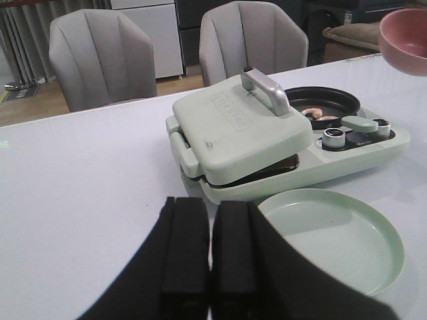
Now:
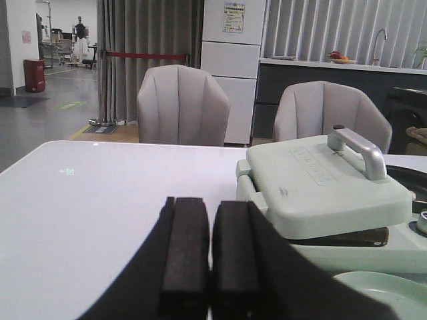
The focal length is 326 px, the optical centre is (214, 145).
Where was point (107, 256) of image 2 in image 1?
[66, 240]
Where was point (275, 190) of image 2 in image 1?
[202, 144]
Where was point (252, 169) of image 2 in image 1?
[180, 124]
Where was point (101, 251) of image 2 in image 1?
[58, 237]
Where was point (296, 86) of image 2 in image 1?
[212, 12]
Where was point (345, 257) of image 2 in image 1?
[268, 185]
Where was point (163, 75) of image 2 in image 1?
[71, 25]
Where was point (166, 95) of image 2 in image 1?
[81, 47]
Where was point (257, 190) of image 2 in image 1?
[188, 146]
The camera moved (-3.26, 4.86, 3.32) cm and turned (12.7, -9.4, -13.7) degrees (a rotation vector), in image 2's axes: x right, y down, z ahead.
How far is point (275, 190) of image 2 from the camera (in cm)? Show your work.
Same point in image 1: (202, 144)
Lens distortion: small
With the camera's turn undone = (202, 144) rotated by (-12.7, 9.4, 13.7) degrees = (248, 221)
Parallax in y = 221 - 190 = 31 px
Pixels from centre = 221 - 145 = 76 px
Depth = (focal length * move down - pixels from centre * move ahead) / parallax = (326 * 4.86 - 76 * 3.32) / 31 = (1584.36 - 252.32) / 31 = 1332.04 / 31 = 43.0 cm
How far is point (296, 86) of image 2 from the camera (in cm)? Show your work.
Same point in image 1: (212, 12)
Lens distortion: small
With the camera's turn undone = (212, 12) rotated by (-12.7, 9.4, 13.7) degrees = (286, 98)
Parallax in y = 98 - 86 = 12 px
Pixels from centre = 98 - 145 = -47 px
Depth = (focal length * move down - pixels from centre * move ahead) / parallax = (326 * 4.86 - (-47) * 3.32) / 12 = (1584.36 - (-156.04)) / 12 = 1740.4 / 12 = 145.0 cm
